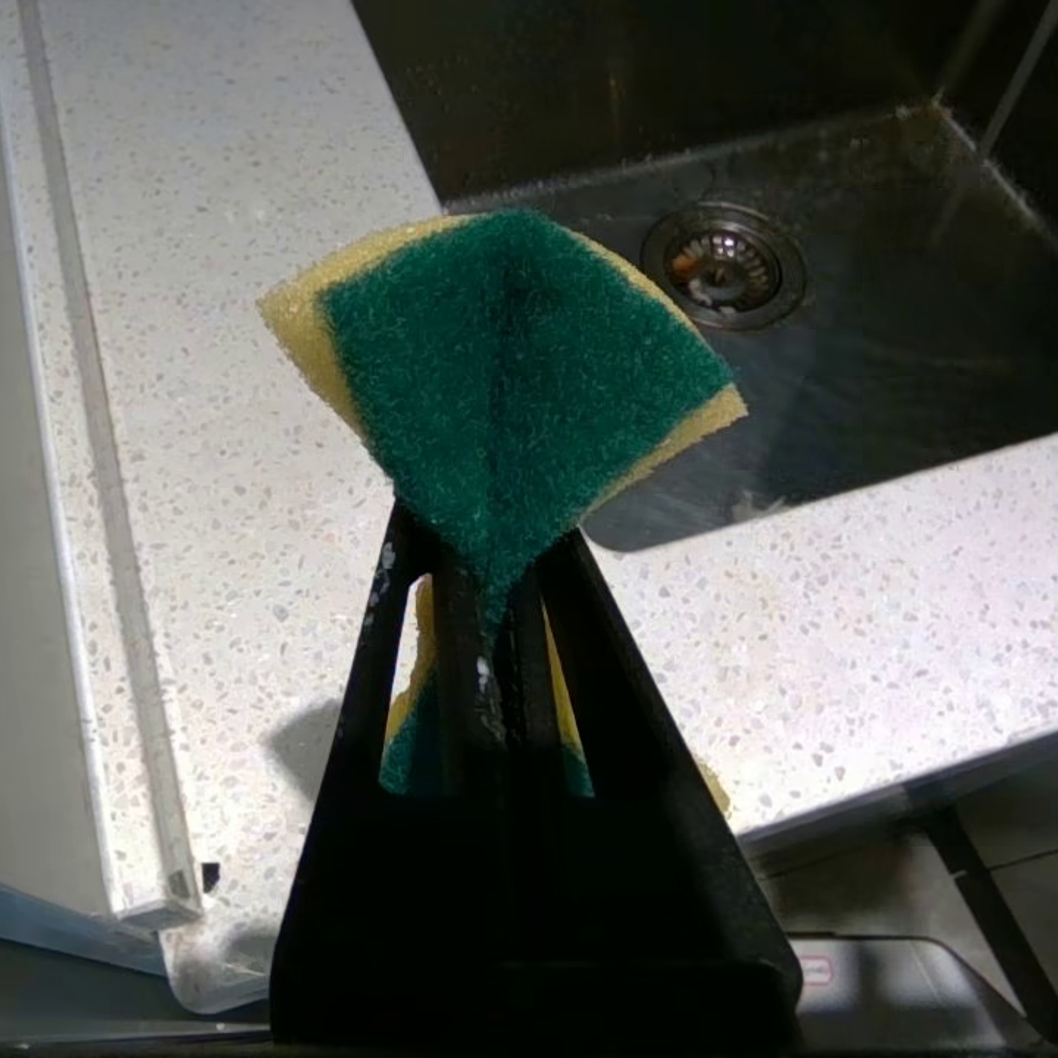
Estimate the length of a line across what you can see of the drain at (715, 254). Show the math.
True span: about 11.4 cm
Edge pixels: (674, 213), (779, 318)
Apparent span = sqrt((779 - 674)^2 + (318 - 213)^2) = 148 px
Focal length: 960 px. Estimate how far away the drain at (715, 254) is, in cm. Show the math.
Depth = focal length * true span / apparent span = 960 * 11.4 / 148 = 73.9 cm
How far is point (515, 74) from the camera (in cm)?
64.0
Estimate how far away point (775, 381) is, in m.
0.65
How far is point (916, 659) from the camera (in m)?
0.30
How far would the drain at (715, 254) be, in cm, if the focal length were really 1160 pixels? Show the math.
Depth = focal length * true span / apparent span = 1160 * 11.4 / 148 = 89.4 cm
